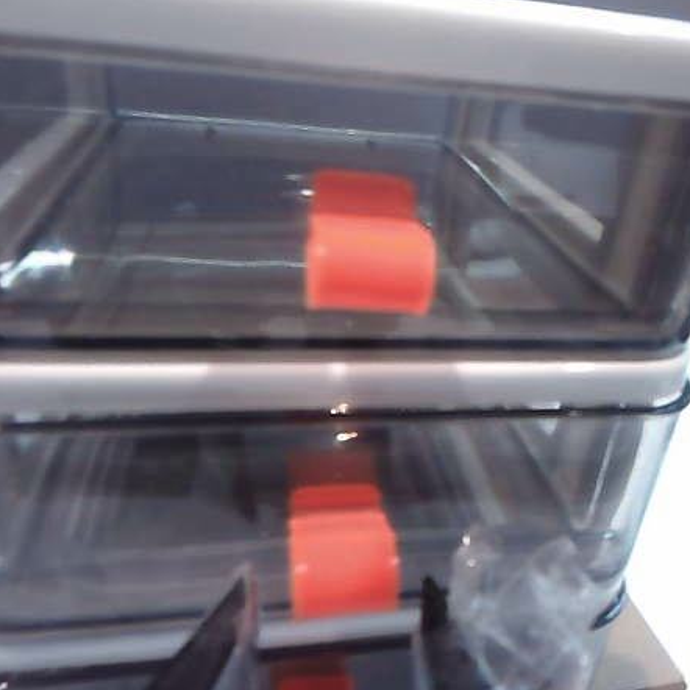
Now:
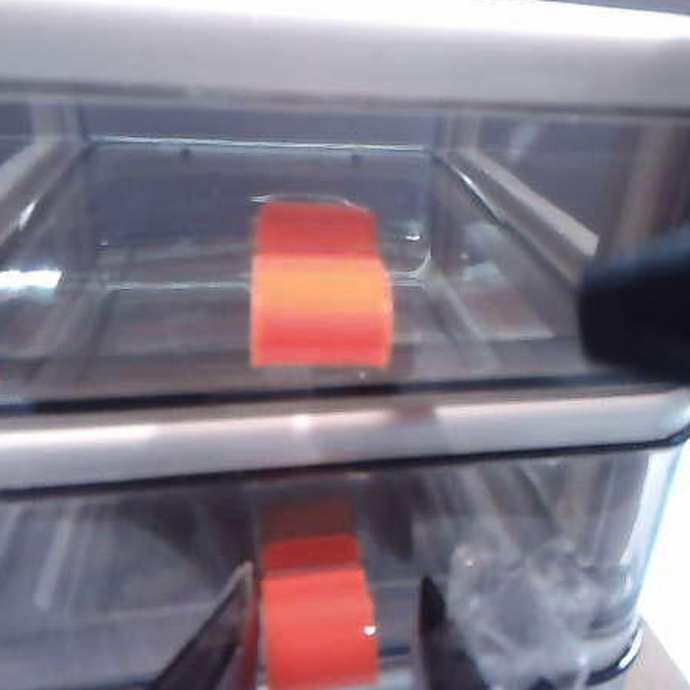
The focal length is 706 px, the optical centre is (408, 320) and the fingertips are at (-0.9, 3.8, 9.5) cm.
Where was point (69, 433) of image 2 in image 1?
[117, 367]
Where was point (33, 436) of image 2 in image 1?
[84, 368]
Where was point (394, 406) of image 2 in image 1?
[421, 360]
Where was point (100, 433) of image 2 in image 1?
[147, 372]
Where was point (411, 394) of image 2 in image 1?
[437, 350]
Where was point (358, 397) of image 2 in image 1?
[386, 350]
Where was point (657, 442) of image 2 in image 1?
[654, 409]
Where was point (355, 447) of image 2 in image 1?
[385, 394]
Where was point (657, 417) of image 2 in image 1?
[656, 384]
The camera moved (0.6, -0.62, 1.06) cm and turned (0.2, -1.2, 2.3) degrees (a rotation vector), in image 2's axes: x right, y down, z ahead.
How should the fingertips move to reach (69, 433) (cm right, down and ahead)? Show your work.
In image 1: (117, 367)
Lens distortion: small
Without the rotation = (117, 367) rotated by (-0.2, 1.2, -2.3) degrees = (136, 380)
Parallax in x = 136 - 69 = 67 px
Pixels from centre = 136 - 408 = -272 px
Depth = (focal length · move right - pixels from centre · move ahead) / parallax = (706 · 0.6 - (-272) · 1.06) / 67 = (423.6 - (-288.32)) / 67 = 711.92 / 67 = 10.6 cm
Right of the camera = (x - centre x) · depth / focal length = (69 - 408) · 10.6 / 706 = -5.1 cm
Down from the camera = (y - centre y) · depth / focal length = (433 - 320) · 10.6 / 706 = 1.7 cm
From the fingertips = (right, down, depth) - fingertips = (-5.1, 1.7, 10.6) - (-0.9, 3.8, 9.5) = (-4.2, -2.1, 1.1) cm
Between the fingers? no
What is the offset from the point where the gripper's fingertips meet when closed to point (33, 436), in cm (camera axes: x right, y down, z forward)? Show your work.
In image 1: (84, 368)
Lens distortion: small
Without the rotation = (84, 368) rotated by (-0.2, 1.2, -2.3) degrees = (104, 383)
Parallax in x = 104 - 33 = 71 px
Pixels from centre = 104 - 408 = -304 px
Depth = (focal length · move right - pixels from centre · move ahead) / parallax = (706 · 0.6 - (-304) · 1.06) / 71 = (423.6 - (-322.24)) / 71 = 745.84 / 71 = 10.5 cm
Right of the camera = (x - centre x) · depth / focal length = (33 - 408) · 10.5 / 706 = -5.6 cm
Down from the camera = (y - centre y) · depth / focal length = (436 - 320) · 10.5 / 706 = 1.7 cm
From the fingertips = (right, down, depth) - fingertips = (-5.6, 1.7, 10.5) - (-0.9, 3.8, 9.5) = (-4.7, -2.1, 1.0) cm
Between the fingers? no
